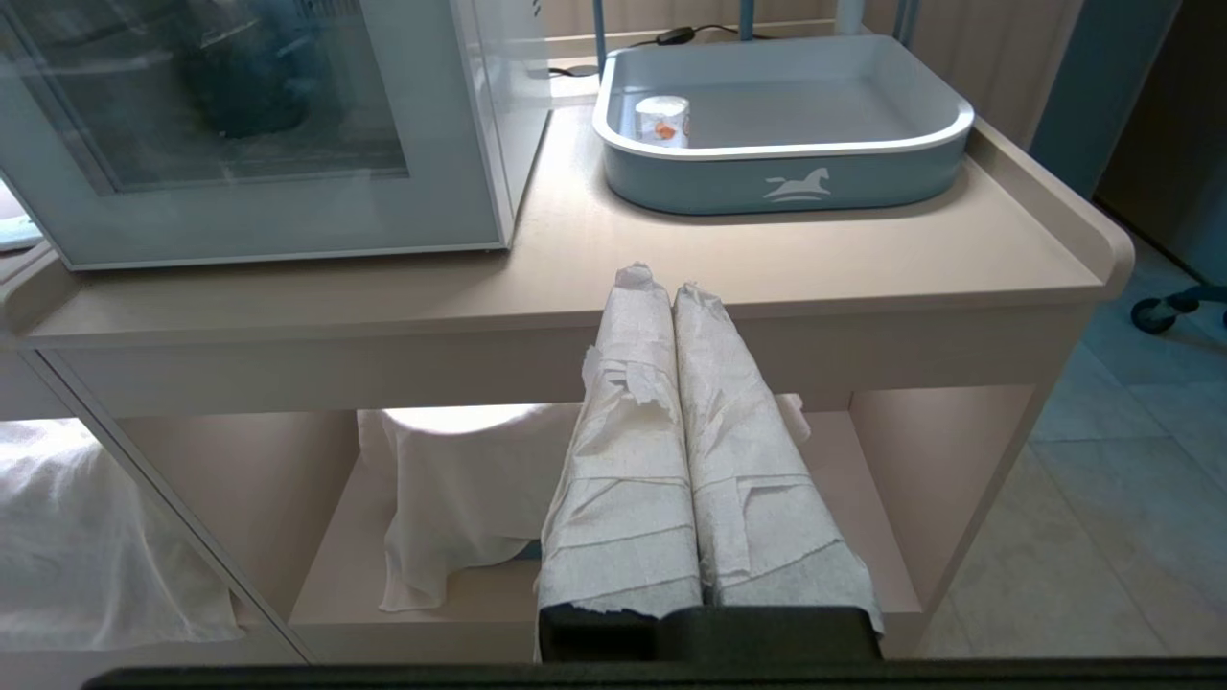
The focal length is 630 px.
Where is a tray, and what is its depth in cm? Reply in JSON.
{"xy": [828, 123], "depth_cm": 69.2}
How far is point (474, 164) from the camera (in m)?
0.46
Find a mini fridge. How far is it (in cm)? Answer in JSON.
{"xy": [236, 130], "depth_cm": 45.0}
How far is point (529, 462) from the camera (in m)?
0.74
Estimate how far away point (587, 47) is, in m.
0.91
